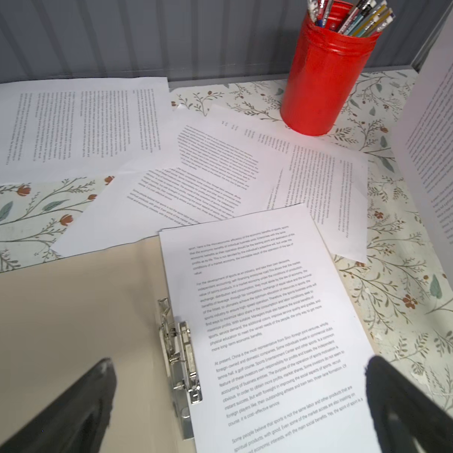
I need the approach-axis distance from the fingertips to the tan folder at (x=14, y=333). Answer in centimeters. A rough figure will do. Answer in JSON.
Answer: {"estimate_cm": 13}
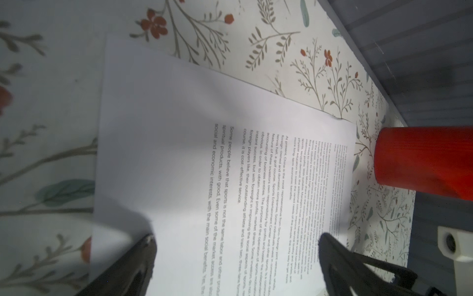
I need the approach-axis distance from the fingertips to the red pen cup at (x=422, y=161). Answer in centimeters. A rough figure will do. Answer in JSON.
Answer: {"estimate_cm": 15}
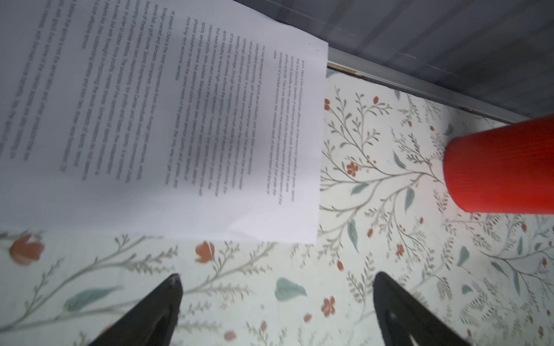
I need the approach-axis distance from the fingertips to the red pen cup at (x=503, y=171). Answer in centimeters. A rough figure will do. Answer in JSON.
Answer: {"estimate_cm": 13}
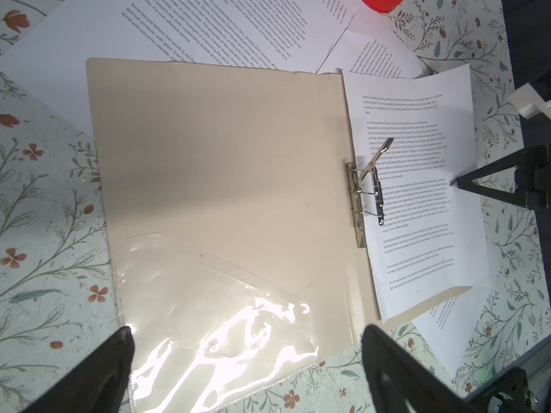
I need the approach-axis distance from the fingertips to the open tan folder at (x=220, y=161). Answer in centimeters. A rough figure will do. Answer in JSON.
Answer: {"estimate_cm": 16}
